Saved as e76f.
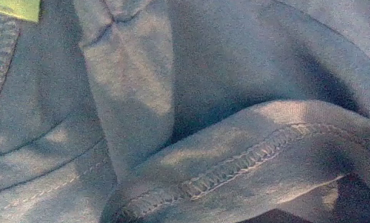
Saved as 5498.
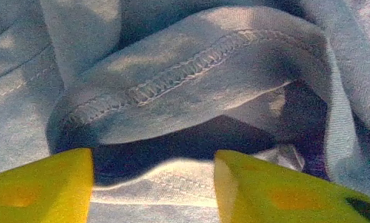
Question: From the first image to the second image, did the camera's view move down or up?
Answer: down

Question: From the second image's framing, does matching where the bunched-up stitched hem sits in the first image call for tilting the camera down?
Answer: no

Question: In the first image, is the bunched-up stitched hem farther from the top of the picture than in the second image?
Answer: yes

